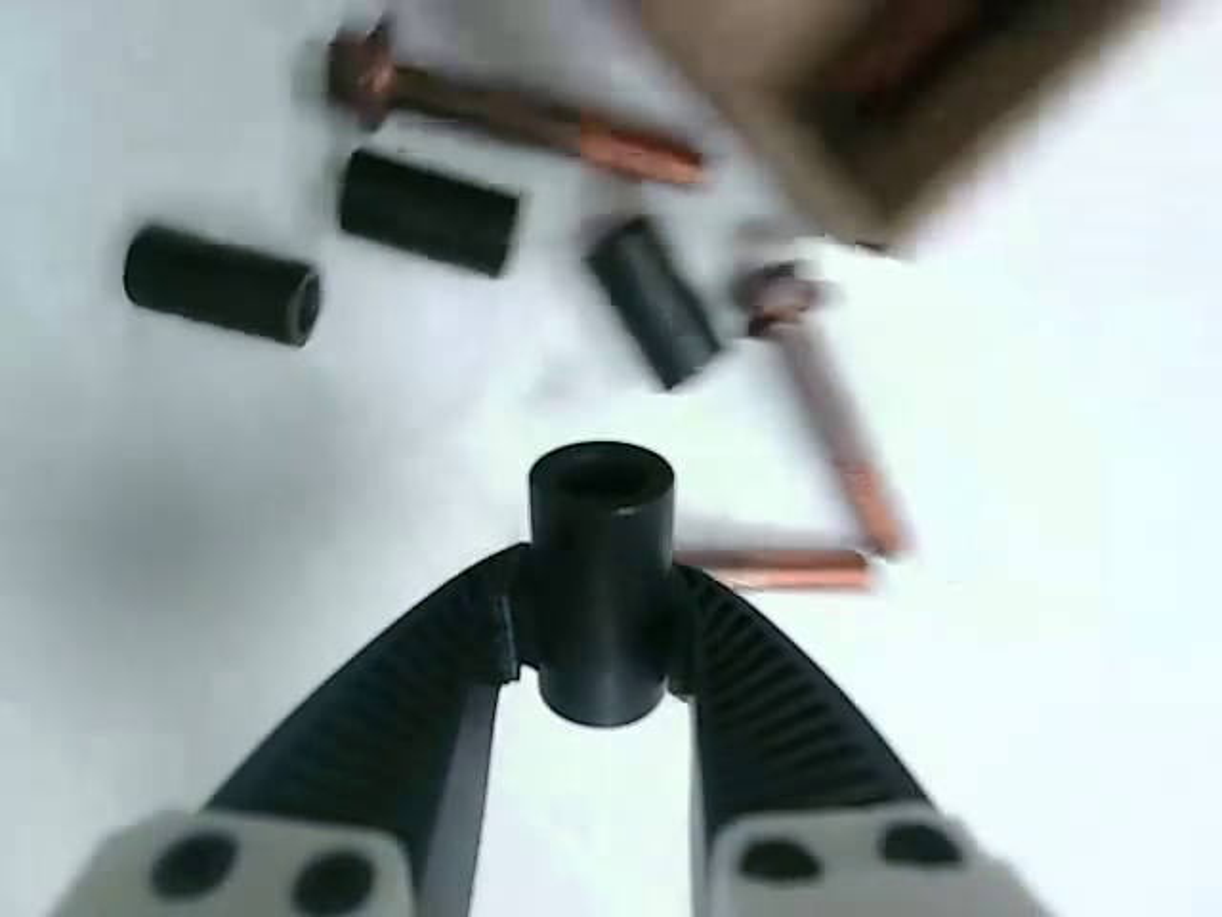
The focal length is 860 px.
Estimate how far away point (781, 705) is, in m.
0.101
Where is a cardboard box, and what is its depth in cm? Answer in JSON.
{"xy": [900, 98], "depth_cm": 16.1}
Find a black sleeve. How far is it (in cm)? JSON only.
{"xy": [602, 574], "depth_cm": 12.0}
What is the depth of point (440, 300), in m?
0.189
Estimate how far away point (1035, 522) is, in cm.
21.1
